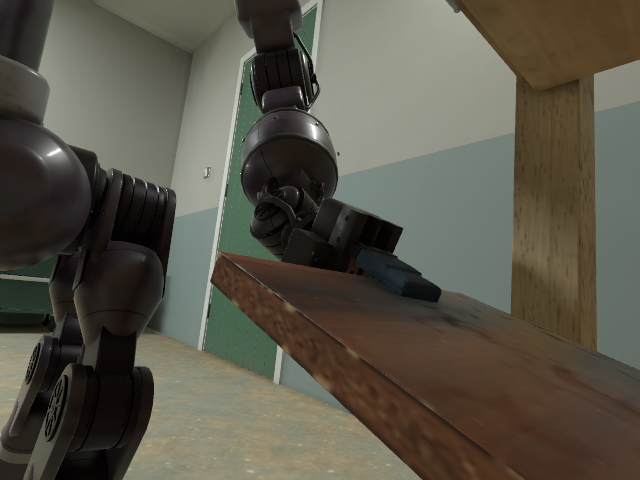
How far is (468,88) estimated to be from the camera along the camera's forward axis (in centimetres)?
121.9

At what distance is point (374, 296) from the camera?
20.5cm

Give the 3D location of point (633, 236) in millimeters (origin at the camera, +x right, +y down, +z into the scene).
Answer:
(714, -8, 832)

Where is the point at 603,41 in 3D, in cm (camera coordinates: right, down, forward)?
(28.1, -19.7, 36.2)

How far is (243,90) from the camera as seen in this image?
100.41 inches

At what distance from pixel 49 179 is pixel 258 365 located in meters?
1.653

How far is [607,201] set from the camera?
34.66 inches

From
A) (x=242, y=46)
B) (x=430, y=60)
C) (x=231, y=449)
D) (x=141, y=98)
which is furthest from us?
(x=141, y=98)

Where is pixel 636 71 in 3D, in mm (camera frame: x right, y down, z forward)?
(765, -407, 883)

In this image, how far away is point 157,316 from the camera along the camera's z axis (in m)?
3.017

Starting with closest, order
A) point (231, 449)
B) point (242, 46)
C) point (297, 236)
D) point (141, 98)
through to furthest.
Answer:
1. point (297, 236)
2. point (231, 449)
3. point (242, 46)
4. point (141, 98)

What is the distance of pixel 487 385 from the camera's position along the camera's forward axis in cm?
12.2

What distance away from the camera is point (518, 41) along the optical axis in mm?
374

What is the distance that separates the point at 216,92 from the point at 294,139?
111.61 inches

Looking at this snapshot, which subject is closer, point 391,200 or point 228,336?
point 391,200

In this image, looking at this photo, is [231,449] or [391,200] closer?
[231,449]

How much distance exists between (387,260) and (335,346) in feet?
0.482

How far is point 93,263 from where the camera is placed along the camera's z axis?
39.7 centimetres

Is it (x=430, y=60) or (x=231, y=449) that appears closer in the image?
(x=231, y=449)

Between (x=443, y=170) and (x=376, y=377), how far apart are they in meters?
1.230

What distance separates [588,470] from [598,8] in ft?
1.306

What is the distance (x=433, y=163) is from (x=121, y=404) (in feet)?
3.839

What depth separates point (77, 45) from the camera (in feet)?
9.587
